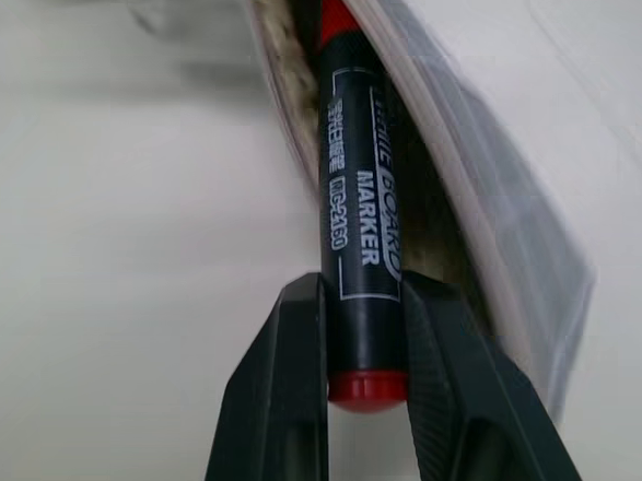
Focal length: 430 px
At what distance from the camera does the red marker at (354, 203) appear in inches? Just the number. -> 3.8
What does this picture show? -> A black whiteboard marker with red ends sits between two dark gripper fingers, partly inside an open, pale-rimmed holder against a whitish background.
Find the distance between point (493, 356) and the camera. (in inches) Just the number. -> 2.6
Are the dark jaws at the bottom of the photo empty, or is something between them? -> Something is between the jaws.
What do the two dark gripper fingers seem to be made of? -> Hard black plastic
